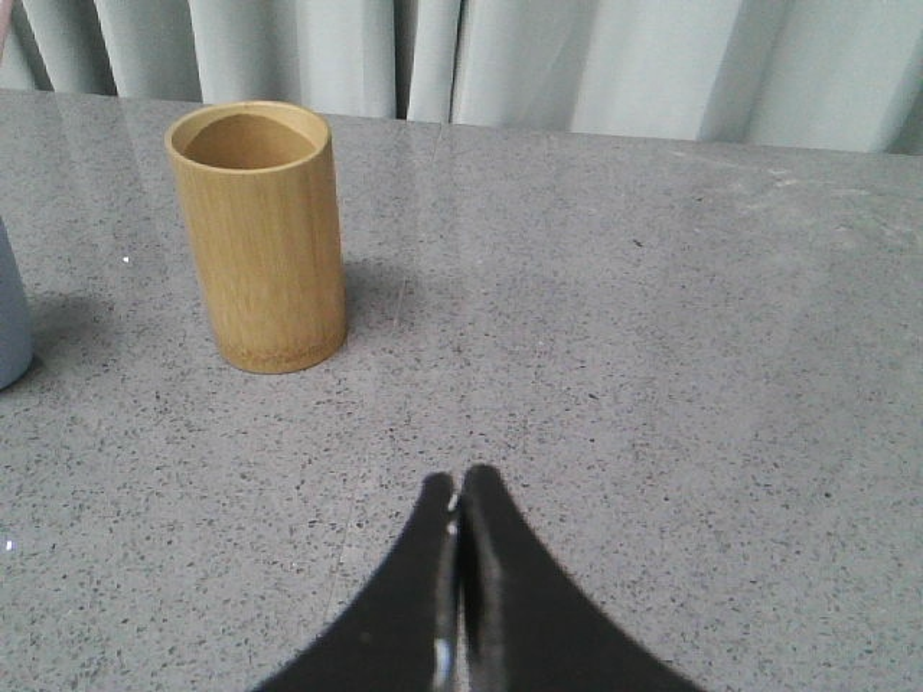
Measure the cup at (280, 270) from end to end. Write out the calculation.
Real size ≈ 14.7 cm
Edges: (239, 103), (304, 366)
Apparent size = √((304 - 239)² + (366 - 103)²) = 271 px
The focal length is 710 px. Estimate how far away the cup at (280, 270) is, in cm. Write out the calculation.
Distance from the camera = focal length · real size / apparent size = 710 · 14.7 / 271 = 38.5 cm
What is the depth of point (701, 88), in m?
0.65
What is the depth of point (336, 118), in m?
0.68
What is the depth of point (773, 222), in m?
0.57
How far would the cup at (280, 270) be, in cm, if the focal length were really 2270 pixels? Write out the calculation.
Distance from the camera = focal length · real size / apparent size = 2270 · 14.7 / 271 = 123.1 cm
